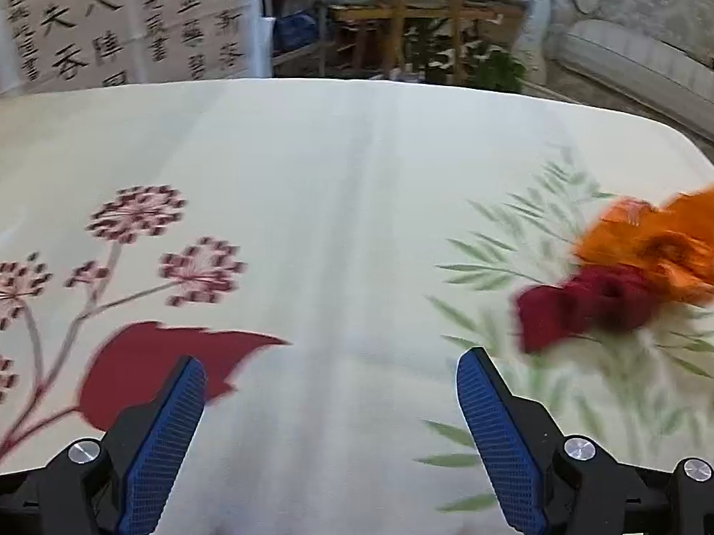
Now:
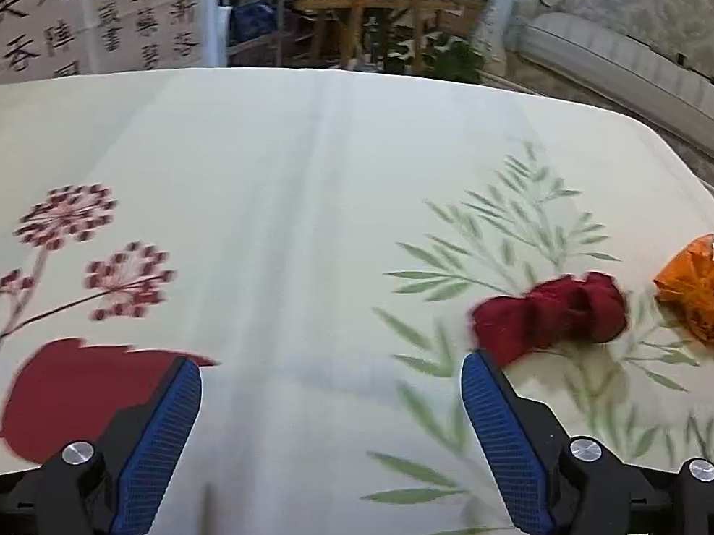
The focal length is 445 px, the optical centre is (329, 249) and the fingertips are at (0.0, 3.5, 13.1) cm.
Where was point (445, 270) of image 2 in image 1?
[491, 264]
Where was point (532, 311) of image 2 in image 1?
[569, 300]
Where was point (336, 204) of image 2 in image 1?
[390, 203]
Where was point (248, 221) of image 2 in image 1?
[310, 219]
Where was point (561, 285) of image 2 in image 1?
[596, 276]
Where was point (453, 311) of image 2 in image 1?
[498, 299]
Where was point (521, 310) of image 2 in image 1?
[559, 299]
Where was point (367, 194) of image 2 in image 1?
[418, 195]
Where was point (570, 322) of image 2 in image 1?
[603, 310]
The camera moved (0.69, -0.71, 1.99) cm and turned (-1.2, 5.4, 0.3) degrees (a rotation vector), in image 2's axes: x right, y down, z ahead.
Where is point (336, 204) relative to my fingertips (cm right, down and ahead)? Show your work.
In image 1: (390, 203)
Lens distortion: small
Without the rotation = (390, 203) rotated by (1.2, -5.4, -0.3) degrees = (348, 194)
Parallax in x = 348 - 336 = 12 px
Pixels from centre = 348 - 329 = 19 px
Depth = (focal length * move right - pixels from centre * move ahead) / parallax = (445 * 0.69 - 19 * 1.99) / 12 = (307.05 - 37.81) / 12 = 269.24 / 12 = 22.4 cm
Right of the camera = (x - centre x) * depth / focal length = (336 - 329) * 22.4 / 445 = 0.4 cm
Down from the camera = (y - centre y) * depth / focal length = (204 - 249) * 22.4 / 445 = -2.3 cm
Offset = (right, down, depth) - fingertips = (0.4, -2.3, 22.4) - (0.0, 3.5, 13.1) = (0.4, -5.8, 9.3) cm
Between the fingers? no
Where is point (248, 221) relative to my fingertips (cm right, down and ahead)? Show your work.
In image 1: (310, 219)
Lens distortion: too large to triangulate
Depth ~ 20.8 cm
Right of the camera = (x - centre x) * depth / focal length = (248 - 329) * 20.8 / 445 = -3.8 cm
Down from the camera = (y - centre y) * depth / focal length = (221 - 249) * 20.8 / 445 = -1.3 cm
Offset = (right, down, depth) - fingertips = (-3.8, -1.3, 20.8) - (0.0, 3.5, 13.1) = (-3.8, -4.8, 7.7) cm
Between the fingers? no
